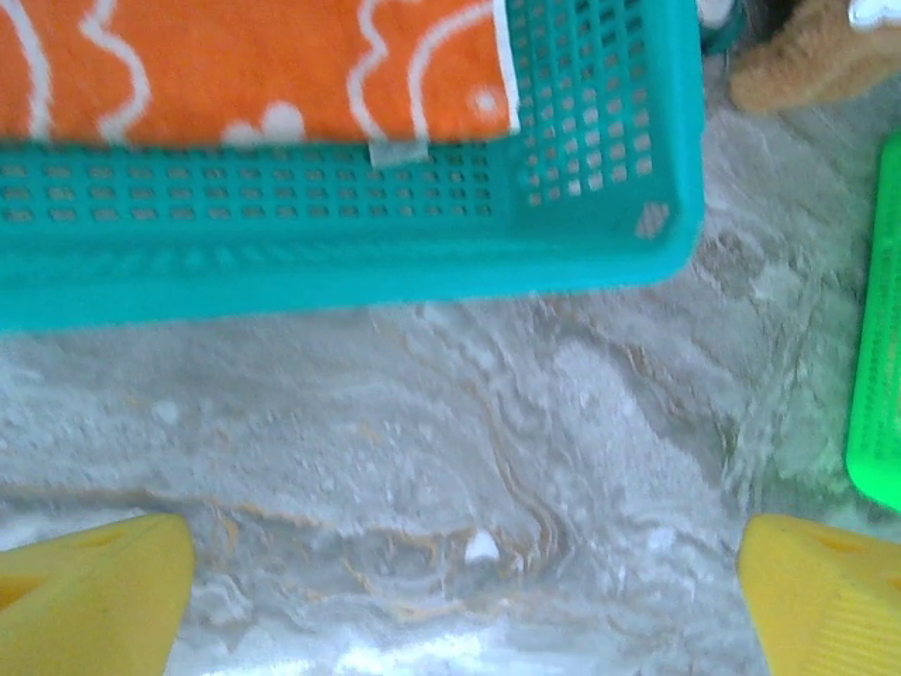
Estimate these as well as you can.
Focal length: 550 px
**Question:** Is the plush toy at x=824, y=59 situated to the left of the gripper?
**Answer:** no

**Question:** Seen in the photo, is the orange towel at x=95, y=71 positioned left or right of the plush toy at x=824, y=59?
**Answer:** left

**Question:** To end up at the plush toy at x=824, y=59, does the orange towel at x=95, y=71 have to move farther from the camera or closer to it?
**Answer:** farther

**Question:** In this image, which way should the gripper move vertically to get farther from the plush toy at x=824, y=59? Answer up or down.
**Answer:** down

